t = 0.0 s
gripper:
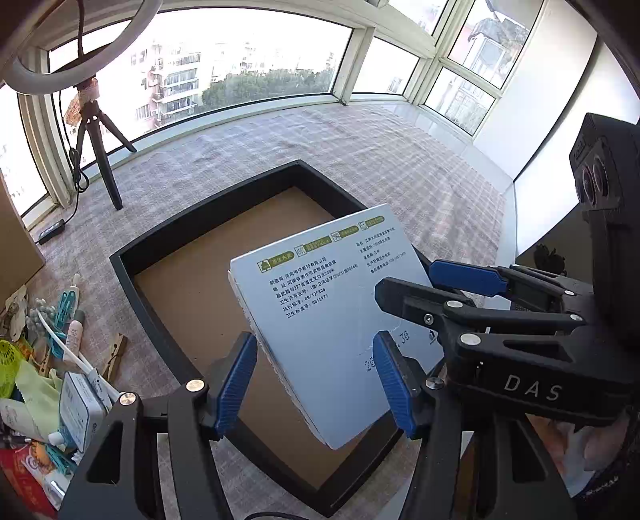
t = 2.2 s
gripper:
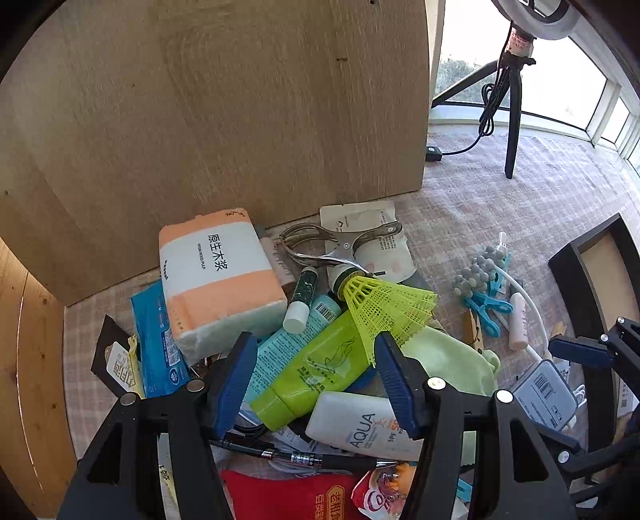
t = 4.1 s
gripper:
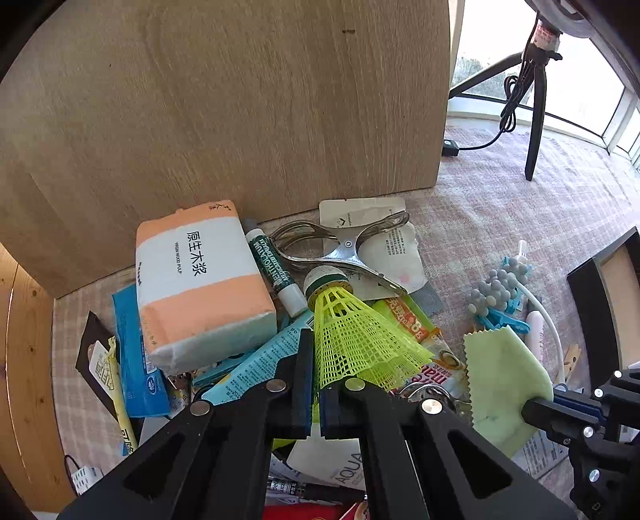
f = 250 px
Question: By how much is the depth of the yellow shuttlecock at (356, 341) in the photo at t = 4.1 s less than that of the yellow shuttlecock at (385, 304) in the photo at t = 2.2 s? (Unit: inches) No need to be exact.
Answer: 2 inches

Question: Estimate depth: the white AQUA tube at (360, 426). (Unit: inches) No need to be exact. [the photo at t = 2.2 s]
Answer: 5 inches

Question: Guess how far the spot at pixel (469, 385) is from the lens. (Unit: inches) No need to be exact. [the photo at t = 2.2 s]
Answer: 5 inches

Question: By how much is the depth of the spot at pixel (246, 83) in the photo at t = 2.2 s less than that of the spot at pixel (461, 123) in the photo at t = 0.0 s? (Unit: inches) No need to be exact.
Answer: 35 inches

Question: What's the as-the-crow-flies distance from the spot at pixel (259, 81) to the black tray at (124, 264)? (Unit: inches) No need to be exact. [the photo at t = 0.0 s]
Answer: 22 inches

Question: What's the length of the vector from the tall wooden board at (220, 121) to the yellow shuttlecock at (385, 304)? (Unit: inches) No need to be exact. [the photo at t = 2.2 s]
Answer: 7 inches

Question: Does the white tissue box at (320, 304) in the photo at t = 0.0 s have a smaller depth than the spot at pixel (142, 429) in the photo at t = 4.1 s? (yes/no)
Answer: Yes

